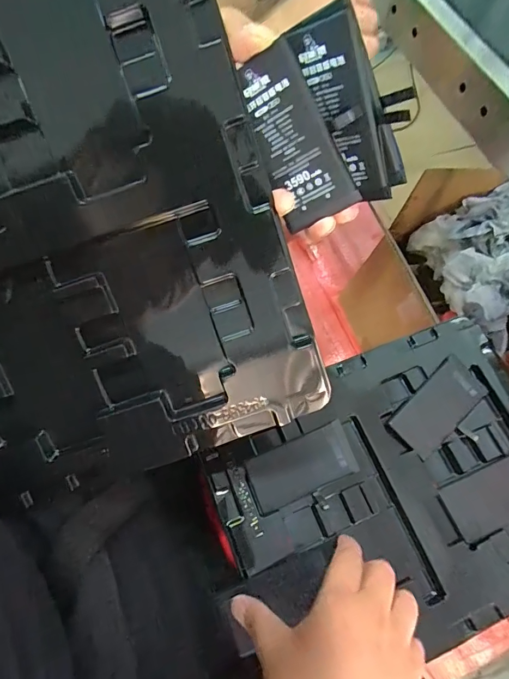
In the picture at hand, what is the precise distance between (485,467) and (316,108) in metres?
0.309

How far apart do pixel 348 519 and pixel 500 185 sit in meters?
0.837

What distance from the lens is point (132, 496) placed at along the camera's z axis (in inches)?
11.65

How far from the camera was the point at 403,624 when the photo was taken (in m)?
0.254

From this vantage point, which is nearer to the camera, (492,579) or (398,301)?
(492,579)

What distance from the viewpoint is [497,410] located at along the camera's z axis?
0.364 meters

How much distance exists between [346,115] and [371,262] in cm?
78.1

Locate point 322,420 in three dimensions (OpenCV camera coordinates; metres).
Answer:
(0.056, 0.068, 0.346)

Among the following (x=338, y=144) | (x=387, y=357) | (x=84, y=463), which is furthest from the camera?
(x=387, y=357)

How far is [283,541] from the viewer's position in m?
0.318

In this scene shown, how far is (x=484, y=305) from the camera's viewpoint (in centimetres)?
77.5

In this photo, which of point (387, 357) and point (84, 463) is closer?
point (84, 463)

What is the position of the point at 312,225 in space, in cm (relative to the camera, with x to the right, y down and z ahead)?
(3.4, -6.6, 24.2)

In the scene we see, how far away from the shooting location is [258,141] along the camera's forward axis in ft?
0.721

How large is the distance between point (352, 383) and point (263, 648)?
0.205 meters

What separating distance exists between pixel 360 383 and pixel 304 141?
0.219 meters

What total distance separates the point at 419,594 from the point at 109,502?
23.4cm

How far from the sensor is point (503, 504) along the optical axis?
0.337 m

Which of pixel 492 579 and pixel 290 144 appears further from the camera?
pixel 492 579

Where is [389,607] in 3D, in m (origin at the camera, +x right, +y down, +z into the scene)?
(0.082, 0.163, 0.254)

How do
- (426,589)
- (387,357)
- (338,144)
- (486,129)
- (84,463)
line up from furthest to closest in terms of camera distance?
(486,129), (387,357), (426,589), (84,463), (338,144)

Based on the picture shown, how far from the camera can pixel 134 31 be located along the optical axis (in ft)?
0.660

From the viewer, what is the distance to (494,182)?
2.786ft
